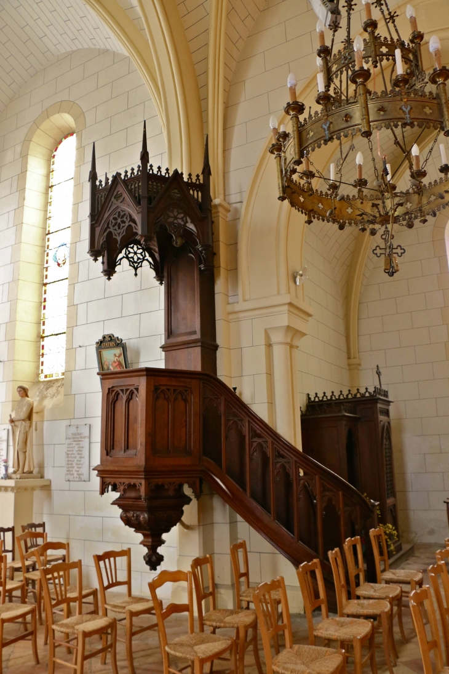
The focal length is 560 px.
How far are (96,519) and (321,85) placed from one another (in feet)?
17.4

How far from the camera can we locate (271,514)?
5.07 metres

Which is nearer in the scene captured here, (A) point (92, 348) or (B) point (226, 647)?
(B) point (226, 647)

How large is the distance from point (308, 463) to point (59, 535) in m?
3.65

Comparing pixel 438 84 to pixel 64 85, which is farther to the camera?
pixel 64 85

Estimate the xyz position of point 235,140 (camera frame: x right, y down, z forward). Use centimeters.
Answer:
(13, -237, 673)

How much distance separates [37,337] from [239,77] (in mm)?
4585

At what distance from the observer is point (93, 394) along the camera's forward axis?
702 centimetres

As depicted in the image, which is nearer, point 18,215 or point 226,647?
point 226,647

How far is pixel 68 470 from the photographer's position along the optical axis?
23.1ft

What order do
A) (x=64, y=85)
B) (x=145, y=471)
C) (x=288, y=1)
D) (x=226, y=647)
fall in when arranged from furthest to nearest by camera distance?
(x=64, y=85)
(x=288, y=1)
(x=145, y=471)
(x=226, y=647)

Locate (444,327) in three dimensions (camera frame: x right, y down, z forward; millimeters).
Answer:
(3693, -165, 9359)

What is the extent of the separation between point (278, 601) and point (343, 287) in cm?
683

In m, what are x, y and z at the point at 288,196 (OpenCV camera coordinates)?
(0.54, -1.19, 4.72)

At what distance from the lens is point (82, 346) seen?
23.9 feet

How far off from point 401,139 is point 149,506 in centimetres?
633

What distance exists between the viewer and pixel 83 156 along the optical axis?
804cm

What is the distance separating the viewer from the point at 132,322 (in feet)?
22.5

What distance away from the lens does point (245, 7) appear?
22.2 feet

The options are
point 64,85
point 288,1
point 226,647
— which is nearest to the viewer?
point 226,647

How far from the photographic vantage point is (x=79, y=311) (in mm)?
7410

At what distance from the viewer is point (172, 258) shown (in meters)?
6.39

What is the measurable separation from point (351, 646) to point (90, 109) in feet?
24.5
